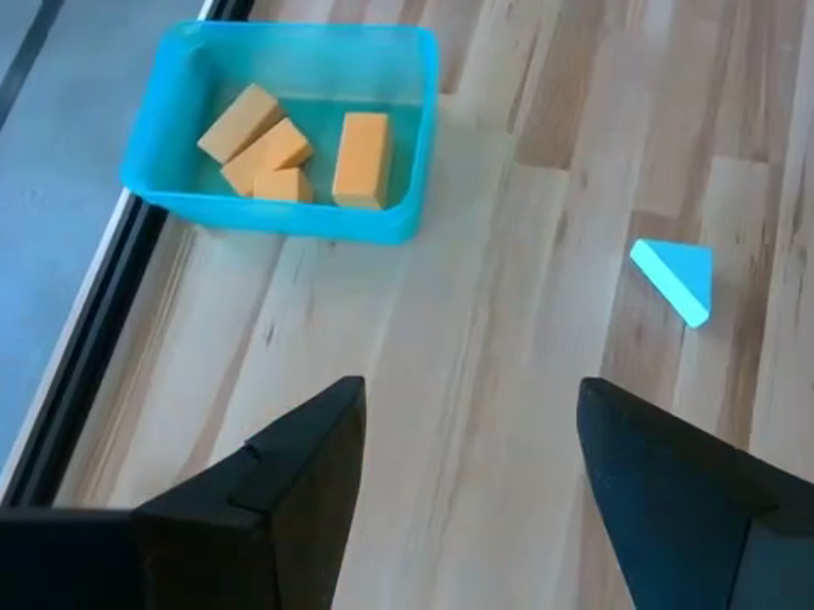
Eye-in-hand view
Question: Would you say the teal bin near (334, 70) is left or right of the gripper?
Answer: left

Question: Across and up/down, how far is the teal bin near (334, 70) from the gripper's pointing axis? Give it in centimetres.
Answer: 7.9 centimetres to the left, 8.3 centimetres up

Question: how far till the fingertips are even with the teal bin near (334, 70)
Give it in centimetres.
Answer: 32.2 centimetres

